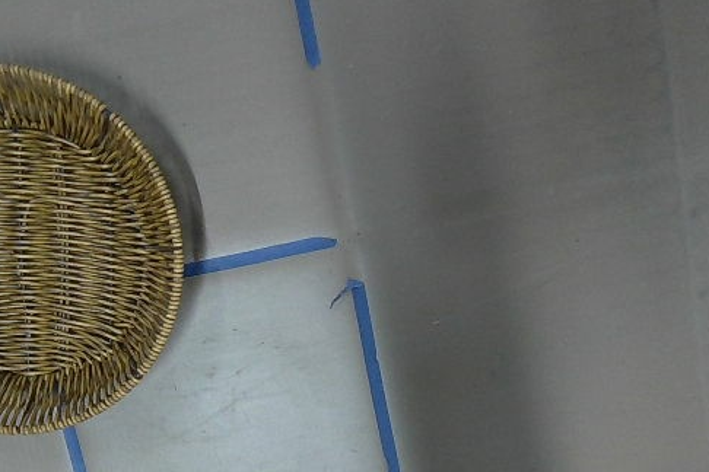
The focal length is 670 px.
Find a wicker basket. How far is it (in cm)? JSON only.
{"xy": [3, 156], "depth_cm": 47.4}
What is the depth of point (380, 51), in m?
0.466
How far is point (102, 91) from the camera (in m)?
0.473
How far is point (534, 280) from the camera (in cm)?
48.7
